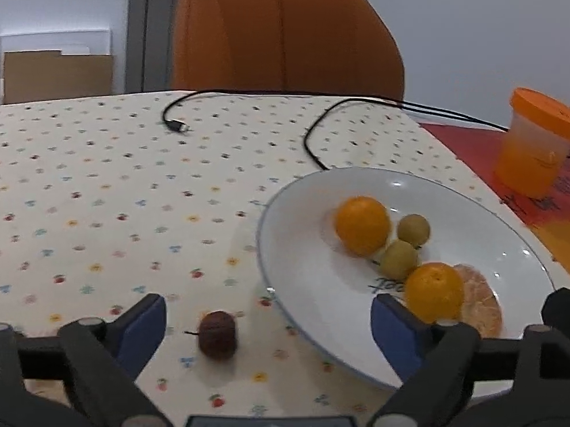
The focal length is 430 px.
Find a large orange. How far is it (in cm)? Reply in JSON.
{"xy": [362, 222], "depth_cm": 27.1}
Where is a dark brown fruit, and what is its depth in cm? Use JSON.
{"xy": [218, 325], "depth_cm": 20.9}
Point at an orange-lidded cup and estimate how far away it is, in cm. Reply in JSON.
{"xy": [544, 128], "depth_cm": 38.3}
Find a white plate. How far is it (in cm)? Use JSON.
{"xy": [324, 289], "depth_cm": 26.2}
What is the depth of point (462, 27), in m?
1.068
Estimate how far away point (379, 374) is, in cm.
17.9
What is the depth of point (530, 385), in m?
0.064
